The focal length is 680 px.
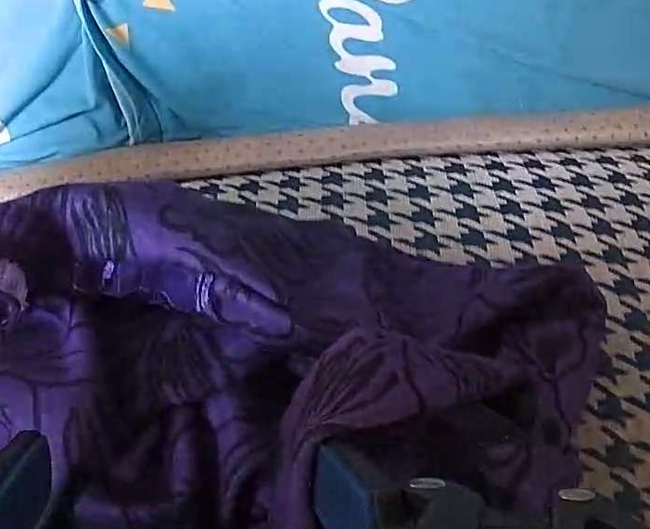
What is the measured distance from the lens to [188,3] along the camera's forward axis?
408 millimetres

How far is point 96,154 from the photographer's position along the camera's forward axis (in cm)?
43.7

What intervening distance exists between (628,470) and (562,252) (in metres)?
0.124

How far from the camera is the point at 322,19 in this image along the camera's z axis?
1.363 feet

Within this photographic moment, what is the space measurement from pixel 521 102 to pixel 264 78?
0.167 m

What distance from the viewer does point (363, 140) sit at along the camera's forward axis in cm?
42.4

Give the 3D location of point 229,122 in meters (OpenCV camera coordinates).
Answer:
(-0.059, -0.091, 0.435)

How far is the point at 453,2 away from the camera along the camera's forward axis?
41.0 centimetres

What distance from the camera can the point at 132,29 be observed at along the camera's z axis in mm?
411

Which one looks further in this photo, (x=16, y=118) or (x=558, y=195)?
(x=16, y=118)

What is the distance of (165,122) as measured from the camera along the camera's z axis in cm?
43.3

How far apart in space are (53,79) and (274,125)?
0.492 ft

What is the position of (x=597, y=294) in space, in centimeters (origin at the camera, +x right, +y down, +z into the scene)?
(11.8, 1.2, 28.0)

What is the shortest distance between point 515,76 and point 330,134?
0.128 meters

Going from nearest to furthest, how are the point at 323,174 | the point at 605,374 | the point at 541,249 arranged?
the point at 605,374 → the point at 541,249 → the point at 323,174

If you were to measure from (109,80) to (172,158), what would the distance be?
0.215ft

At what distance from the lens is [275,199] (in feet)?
1.303

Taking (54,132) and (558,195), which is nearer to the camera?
(558,195)

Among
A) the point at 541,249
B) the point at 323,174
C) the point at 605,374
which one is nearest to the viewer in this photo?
the point at 605,374

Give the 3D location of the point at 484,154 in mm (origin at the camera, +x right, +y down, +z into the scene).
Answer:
(100, -67, 419)

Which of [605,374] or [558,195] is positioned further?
[558,195]

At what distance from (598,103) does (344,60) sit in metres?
0.173

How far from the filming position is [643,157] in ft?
1.337
